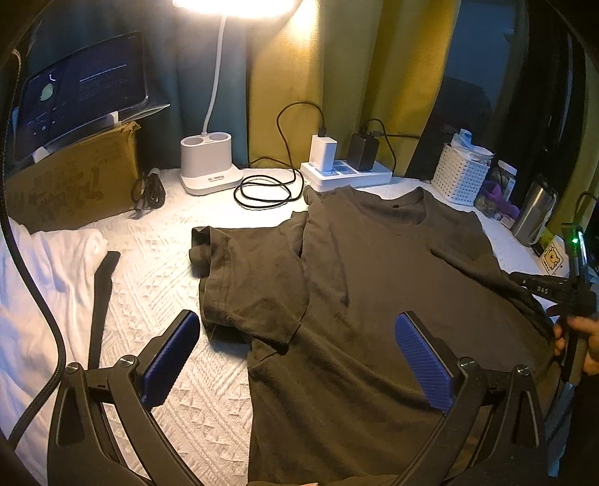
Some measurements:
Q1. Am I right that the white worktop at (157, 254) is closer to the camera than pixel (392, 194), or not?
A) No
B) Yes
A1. B

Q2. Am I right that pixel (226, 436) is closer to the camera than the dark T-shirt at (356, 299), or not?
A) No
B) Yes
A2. B

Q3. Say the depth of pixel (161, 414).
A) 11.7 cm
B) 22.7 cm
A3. A

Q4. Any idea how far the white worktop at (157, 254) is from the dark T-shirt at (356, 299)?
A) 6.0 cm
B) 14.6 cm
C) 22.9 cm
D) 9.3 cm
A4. C

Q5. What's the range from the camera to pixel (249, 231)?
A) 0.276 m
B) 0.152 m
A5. A

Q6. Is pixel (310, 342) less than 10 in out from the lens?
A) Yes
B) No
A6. A

